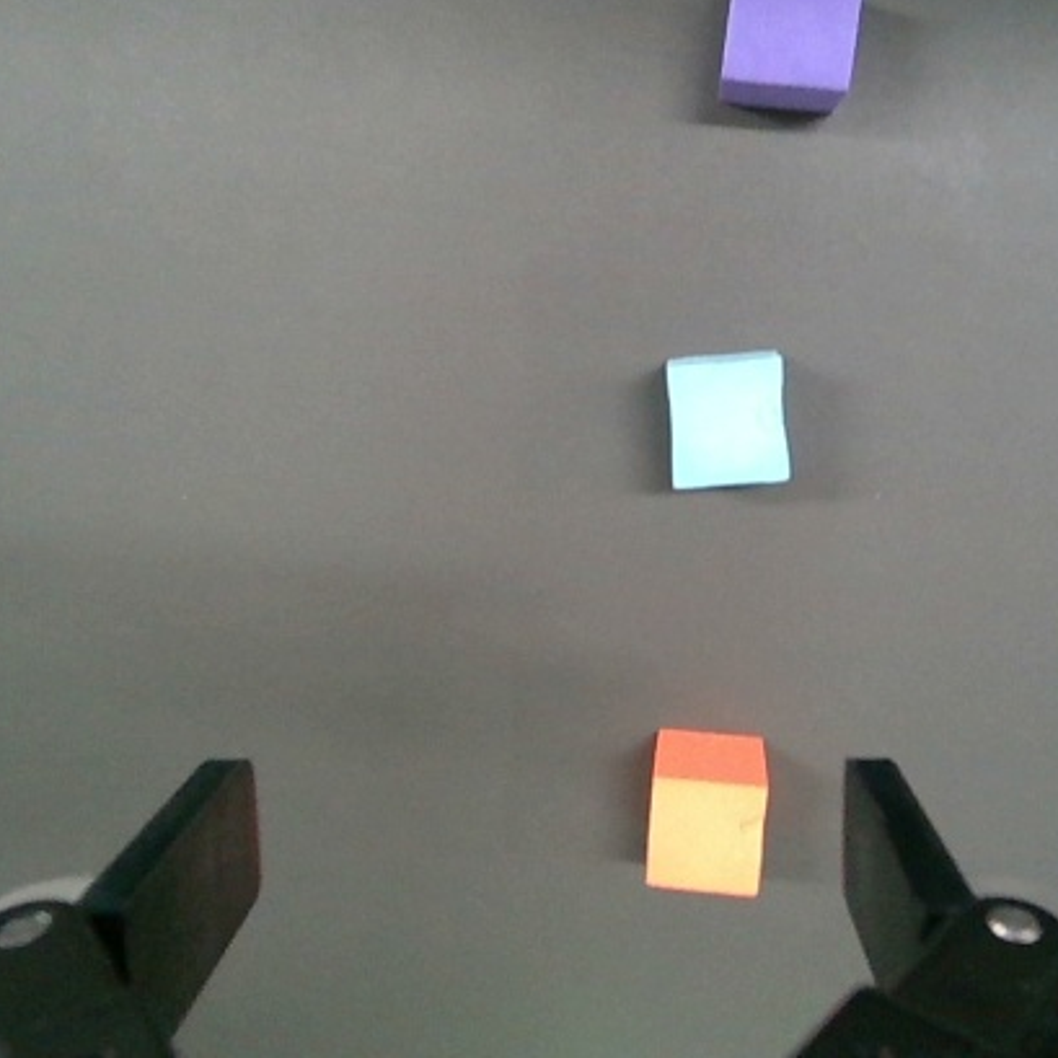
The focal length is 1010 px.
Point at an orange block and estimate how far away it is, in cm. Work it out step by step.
Location: (707, 813)
Edge pixels: (700, 890), (715, 733)
Apparent span = sqrt((715 - 700)^2 + (890 - 733)^2) = 158 px
Real span ≈ 8.4 cm
Depth = focal length * real span / apparent span = 1010 * 8.4 / 158 = 53.7 cm
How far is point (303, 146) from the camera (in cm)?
56.0
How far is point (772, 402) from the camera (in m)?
0.533
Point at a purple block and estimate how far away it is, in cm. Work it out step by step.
Location: (792, 9)
Edge pixels: (727, 22), (855, 38)
Apparent span = sqrt((855 - 727)^2 + (38 - 22)^2) = 129 px
Real span ≈ 6.1 cm
Depth = focal length * real span / apparent span = 1010 * 6.1 / 129 = 47.8 cm
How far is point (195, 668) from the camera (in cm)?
60.9
